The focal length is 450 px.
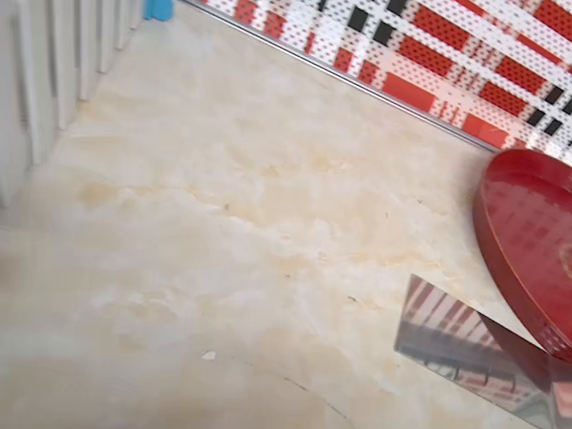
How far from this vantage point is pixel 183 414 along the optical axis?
21.6 cm

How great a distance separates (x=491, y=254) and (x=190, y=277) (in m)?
0.24

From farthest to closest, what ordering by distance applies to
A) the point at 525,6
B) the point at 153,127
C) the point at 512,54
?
the point at 512,54 > the point at 525,6 > the point at 153,127

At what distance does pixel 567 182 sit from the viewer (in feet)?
1.60

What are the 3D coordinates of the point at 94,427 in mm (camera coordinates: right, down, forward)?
(-78, 85, 204)

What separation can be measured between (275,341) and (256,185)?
0.12m

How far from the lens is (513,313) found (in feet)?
1.09

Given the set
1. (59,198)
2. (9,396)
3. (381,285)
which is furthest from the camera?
(381,285)

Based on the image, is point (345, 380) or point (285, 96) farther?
point (285, 96)

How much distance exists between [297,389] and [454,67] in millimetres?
423

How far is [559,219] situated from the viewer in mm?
449

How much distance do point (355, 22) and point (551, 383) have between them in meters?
0.40

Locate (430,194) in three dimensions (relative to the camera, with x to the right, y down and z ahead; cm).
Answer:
(13.4, -1.8, 40.2)

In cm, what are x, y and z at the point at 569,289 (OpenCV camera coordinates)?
(27.2, 6.5, 37.8)

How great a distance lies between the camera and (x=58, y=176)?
28.7 centimetres

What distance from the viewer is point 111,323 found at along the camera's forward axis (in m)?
0.24

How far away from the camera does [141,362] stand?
22.8 centimetres

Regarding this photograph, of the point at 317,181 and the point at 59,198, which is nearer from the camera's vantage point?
the point at 59,198

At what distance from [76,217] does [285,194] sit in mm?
126

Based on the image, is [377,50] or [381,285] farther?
[377,50]

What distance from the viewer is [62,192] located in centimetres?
28.0

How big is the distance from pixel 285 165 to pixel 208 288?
0.12m

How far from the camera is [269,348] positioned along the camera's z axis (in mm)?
251
